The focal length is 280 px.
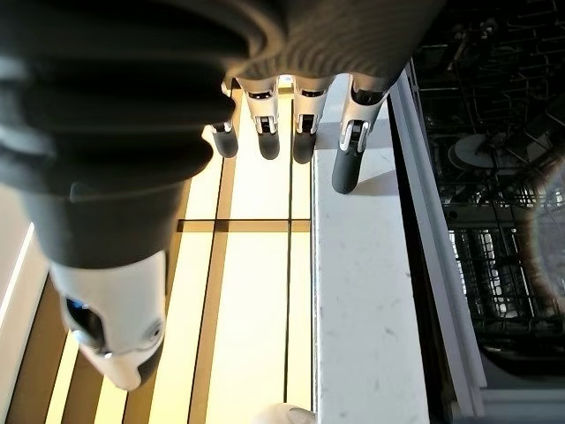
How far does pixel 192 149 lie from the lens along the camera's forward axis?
2.55 inches

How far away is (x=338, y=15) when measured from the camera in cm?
5.9

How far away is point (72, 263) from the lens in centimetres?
6.2

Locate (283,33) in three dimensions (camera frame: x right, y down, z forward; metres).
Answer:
(0.003, -0.042, 0.061)

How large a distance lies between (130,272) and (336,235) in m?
0.087

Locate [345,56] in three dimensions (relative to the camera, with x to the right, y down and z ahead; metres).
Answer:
(0.019, -0.043, 0.071)

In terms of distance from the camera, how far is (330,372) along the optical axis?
10.6cm

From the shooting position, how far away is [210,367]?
32.62 inches

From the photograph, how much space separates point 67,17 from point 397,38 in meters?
0.067

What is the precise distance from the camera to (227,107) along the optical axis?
0.217 feet

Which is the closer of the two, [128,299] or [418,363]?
[128,299]

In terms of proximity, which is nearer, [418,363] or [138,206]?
[138,206]

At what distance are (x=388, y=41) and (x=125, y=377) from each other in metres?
0.115

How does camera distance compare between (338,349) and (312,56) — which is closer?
(312,56)

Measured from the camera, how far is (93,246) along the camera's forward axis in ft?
0.198

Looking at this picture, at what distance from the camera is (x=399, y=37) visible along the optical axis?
0.066 meters

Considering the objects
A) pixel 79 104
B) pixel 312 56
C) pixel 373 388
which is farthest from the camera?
pixel 373 388

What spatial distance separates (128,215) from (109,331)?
35 mm

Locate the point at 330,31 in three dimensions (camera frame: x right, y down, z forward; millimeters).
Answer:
(14, -44, 63)

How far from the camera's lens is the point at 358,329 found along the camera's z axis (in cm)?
11.1

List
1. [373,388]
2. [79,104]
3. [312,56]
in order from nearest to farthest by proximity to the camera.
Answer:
[79,104], [312,56], [373,388]

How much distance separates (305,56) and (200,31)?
1.18 inches

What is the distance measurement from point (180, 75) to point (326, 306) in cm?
9.6
